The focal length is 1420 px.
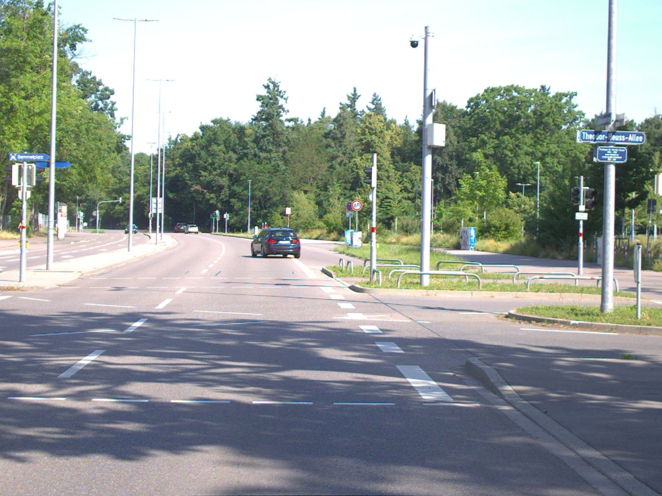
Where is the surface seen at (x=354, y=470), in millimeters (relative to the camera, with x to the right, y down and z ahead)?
(148, 1371, 8807)

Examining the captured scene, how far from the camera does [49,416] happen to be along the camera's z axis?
10951mm

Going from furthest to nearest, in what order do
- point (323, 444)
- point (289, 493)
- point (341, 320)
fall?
point (341, 320), point (323, 444), point (289, 493)

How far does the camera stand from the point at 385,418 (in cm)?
1128

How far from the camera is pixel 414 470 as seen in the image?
8865 mm

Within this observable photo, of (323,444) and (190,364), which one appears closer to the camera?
(323,444)

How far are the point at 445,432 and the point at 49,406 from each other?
338 cm

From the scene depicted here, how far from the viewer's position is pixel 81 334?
19.3 meters

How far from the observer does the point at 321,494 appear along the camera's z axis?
7964mm

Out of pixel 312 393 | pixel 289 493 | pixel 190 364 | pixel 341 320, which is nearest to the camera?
pixel 289 493

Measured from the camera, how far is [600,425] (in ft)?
35.5

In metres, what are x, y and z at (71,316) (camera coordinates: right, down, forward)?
(-4.19, 1.11, 22.84)

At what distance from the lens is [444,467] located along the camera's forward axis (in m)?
9.00

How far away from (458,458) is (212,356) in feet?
23.8

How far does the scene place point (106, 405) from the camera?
1167 centimetres

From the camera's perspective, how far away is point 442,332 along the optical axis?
20184mm

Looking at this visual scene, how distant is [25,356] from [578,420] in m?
7.27

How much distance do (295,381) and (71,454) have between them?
189 inches

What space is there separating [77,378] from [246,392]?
73.5 inches

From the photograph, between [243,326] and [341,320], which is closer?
[243,326]

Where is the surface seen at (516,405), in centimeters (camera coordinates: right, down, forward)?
(159, 134, 1222)

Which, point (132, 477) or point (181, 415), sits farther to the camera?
point (181, 415)

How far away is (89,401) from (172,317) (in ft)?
36.1
